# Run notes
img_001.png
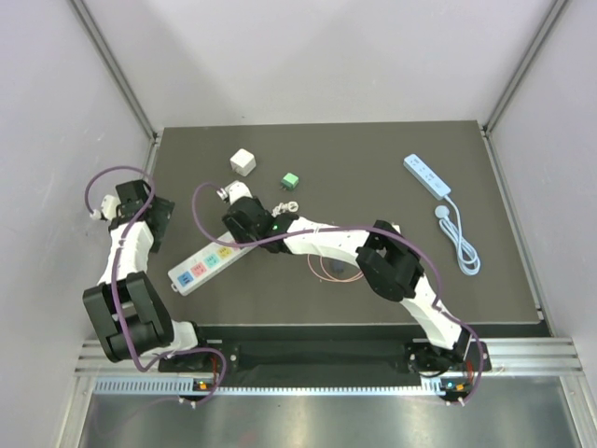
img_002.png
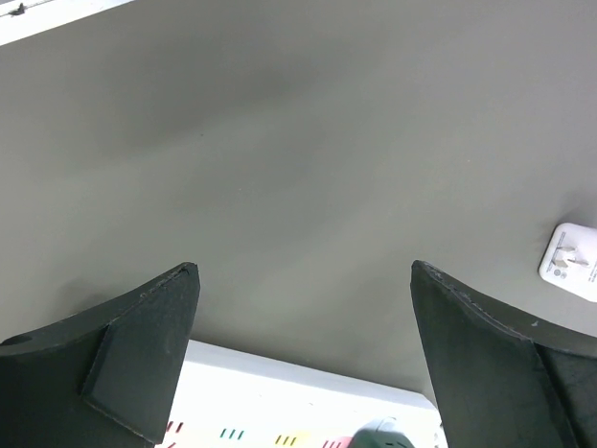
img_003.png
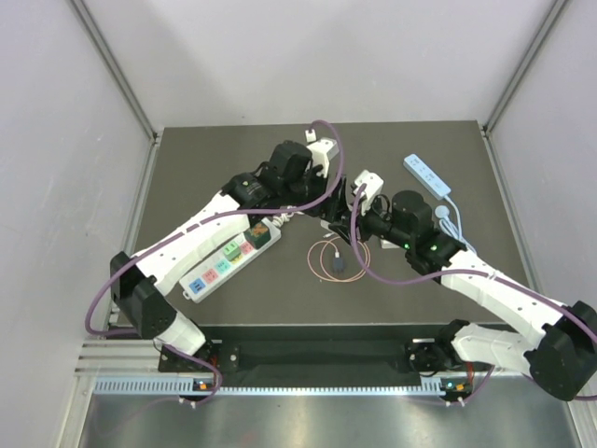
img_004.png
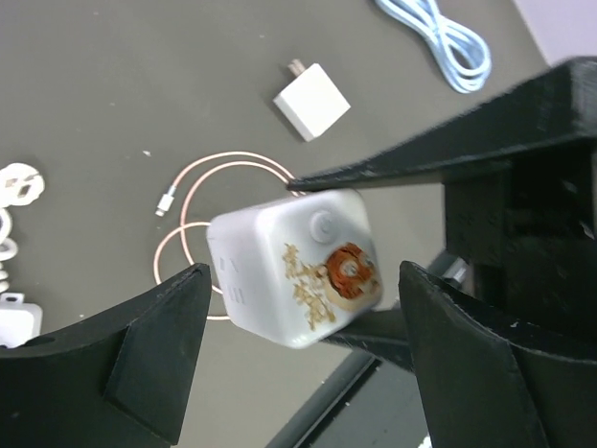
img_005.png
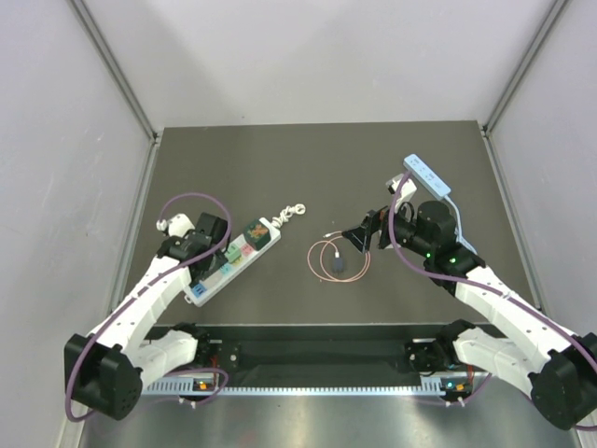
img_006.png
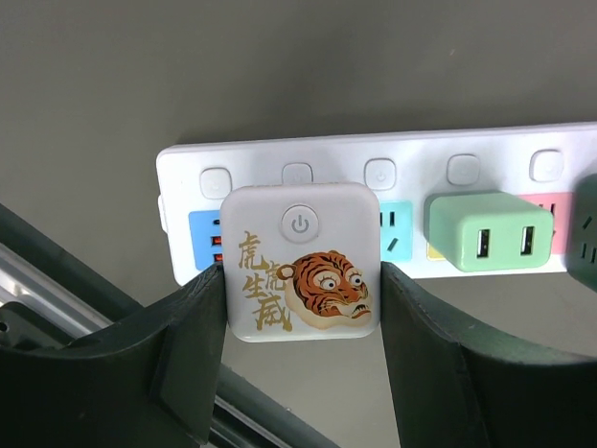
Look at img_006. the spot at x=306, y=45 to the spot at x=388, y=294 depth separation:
7.2 cm
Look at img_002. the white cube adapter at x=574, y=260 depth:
32.4 cm
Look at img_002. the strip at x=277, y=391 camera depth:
24.3 cm
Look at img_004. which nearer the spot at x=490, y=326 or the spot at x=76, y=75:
the spot at x=490, y=326
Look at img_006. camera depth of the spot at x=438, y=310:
9.4 cm
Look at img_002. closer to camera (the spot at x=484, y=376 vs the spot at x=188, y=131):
the spot at x=484, y=376
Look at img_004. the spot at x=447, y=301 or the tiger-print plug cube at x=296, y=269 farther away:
the tiger-print plug cube at x=296, y=269
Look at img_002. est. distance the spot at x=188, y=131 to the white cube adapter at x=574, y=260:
33.5 cm
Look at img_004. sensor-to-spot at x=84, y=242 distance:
32.9 cm
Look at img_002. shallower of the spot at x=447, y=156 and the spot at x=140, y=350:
the spot at x=140, y=350
